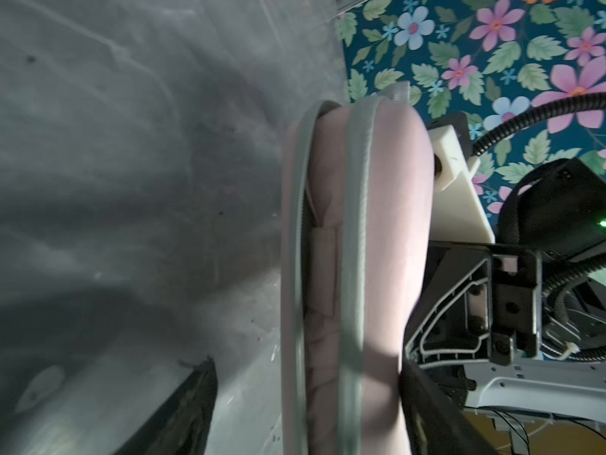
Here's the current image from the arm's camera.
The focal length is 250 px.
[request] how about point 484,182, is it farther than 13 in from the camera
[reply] yes
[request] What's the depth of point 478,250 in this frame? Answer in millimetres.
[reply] 145 mm
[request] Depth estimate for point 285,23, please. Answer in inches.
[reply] 13.0 in
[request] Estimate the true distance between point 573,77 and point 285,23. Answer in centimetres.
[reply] 62.6 cm
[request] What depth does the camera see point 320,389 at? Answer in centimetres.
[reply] 8.7 cm
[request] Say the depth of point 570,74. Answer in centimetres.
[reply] 51.8 cm
